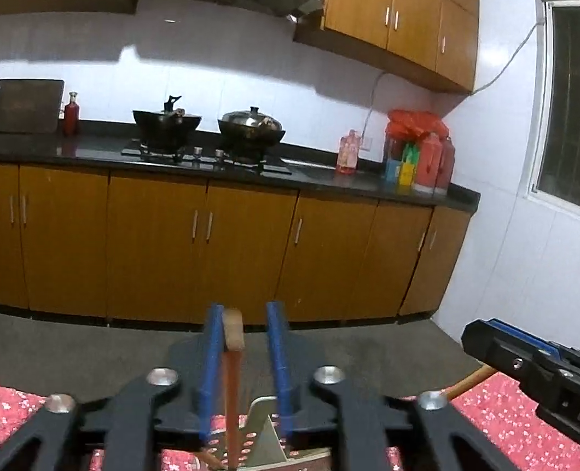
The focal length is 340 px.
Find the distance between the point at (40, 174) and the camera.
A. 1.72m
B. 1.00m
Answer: B. 1.00m
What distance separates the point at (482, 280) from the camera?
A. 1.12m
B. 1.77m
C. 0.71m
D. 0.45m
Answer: B. 1.77m
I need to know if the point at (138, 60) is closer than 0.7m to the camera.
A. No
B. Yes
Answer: A. No
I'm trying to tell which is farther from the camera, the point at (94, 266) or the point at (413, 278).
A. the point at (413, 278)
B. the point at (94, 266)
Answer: A. the point at (413, 278)
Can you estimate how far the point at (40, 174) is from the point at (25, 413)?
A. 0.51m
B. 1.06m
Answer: B. 1.06m
